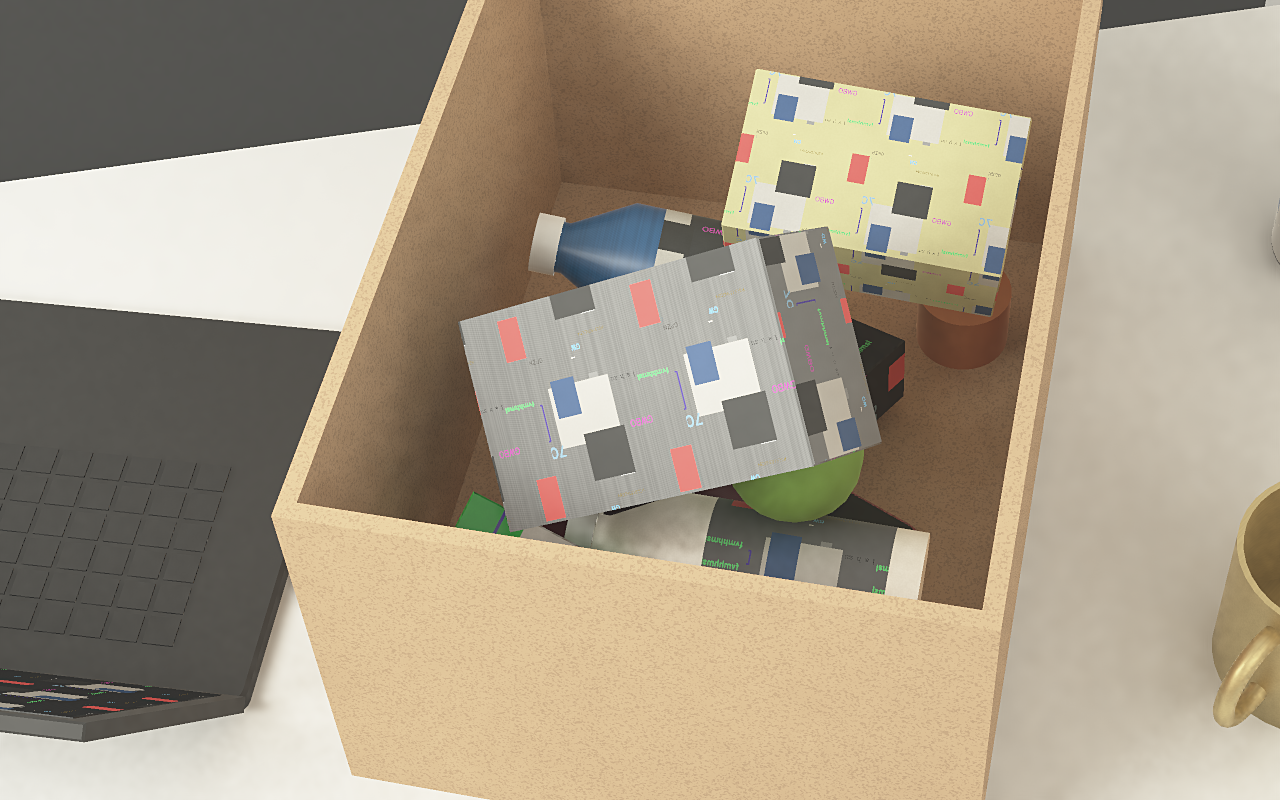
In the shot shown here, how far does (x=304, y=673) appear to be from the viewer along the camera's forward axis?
3.965 ft

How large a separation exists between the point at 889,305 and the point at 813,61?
0.144 meters

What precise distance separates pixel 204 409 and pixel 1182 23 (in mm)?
622

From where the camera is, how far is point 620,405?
1040 millimetres

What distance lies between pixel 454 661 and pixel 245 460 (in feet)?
0.865

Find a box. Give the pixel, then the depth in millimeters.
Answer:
(671, 380), 1025 millimeters

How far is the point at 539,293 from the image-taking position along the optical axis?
53.01 inches

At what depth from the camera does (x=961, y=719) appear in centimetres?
100.3

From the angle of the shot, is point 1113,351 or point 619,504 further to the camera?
point 1113,351

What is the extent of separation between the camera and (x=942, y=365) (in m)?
1.299

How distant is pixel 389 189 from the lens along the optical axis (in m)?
1.405

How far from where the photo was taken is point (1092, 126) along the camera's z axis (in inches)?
55.26

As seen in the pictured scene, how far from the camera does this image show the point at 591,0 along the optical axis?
1.276 meters

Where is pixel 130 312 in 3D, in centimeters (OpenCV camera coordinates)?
(-28.2, -4.8, 134.3)

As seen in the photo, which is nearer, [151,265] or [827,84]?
[827,84]

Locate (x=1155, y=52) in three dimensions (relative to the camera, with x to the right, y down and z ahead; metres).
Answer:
(0.305, -0.206, 1.437)

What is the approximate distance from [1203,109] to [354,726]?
2.050 feet

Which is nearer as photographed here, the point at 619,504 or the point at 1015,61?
the point at 619,504
